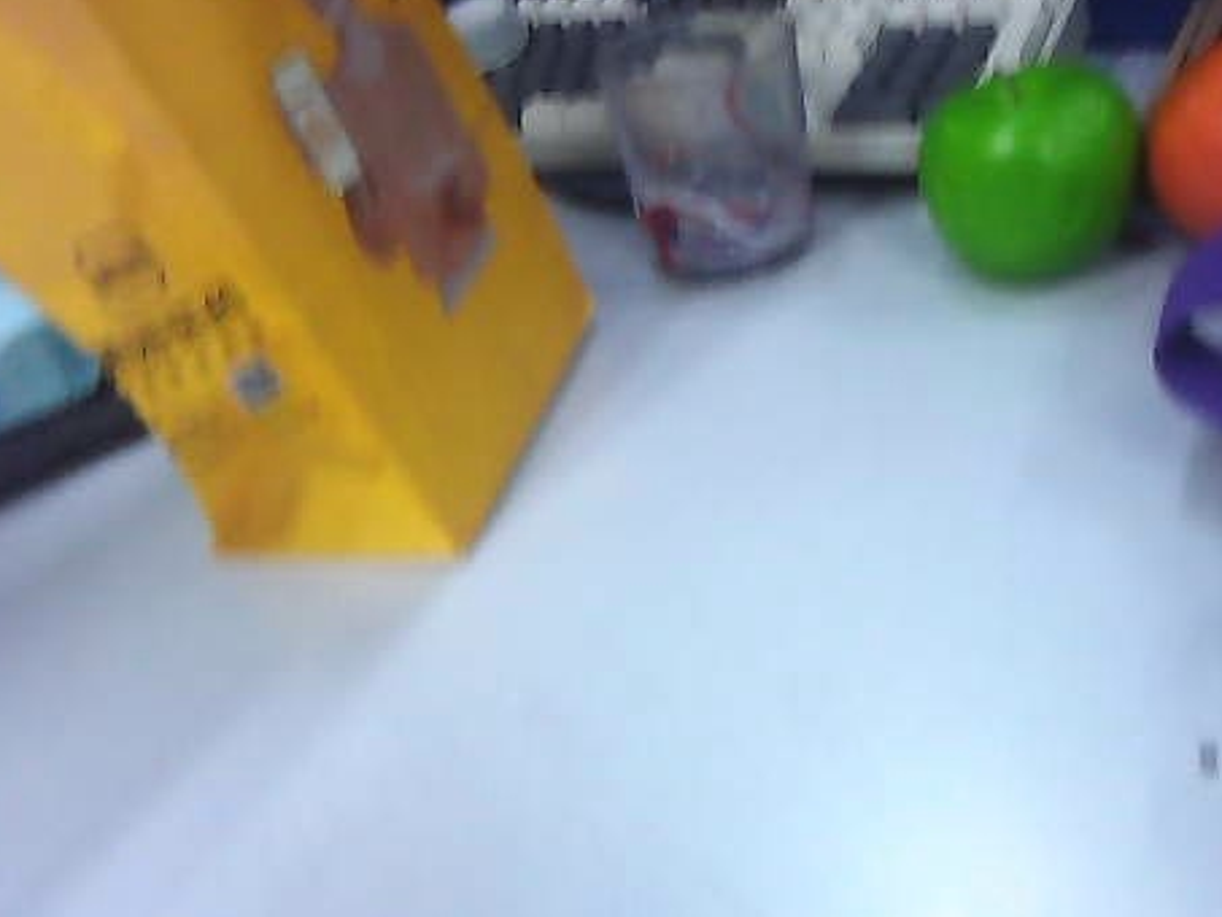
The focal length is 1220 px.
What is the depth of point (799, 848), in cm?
28.2
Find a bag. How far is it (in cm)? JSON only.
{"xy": [217, 206], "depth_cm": 31.1}
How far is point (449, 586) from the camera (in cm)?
37.8
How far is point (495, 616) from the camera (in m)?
0.365
